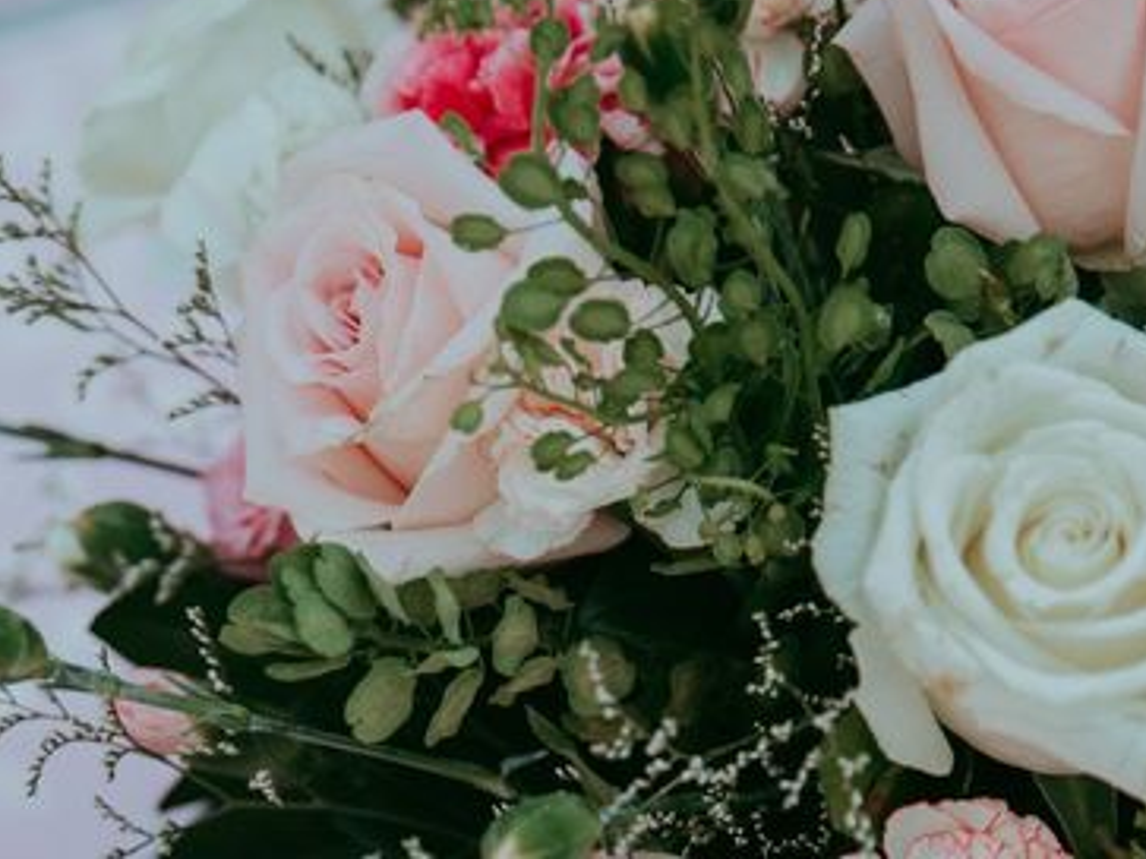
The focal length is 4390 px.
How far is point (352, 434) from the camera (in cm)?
62.2
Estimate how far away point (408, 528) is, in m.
0.63
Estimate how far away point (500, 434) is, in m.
0.62
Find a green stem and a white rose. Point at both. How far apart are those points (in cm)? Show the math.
Green stem: pixel (266, 724), depth ≈ 63.2 cm
White rose: pixel (1065, 563), depth ≈ 57.6 cm
Offset in the image plane ≈ 11.0 cm
Depth offset = 63.2 - 57.6 = 5.6 cm
Total distance = √(offset in the image plane² + depth offset²) = √(11.0² + 5.6²) = 12.3 cm
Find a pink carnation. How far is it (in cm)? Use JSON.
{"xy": [494, 77], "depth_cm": 65.9}
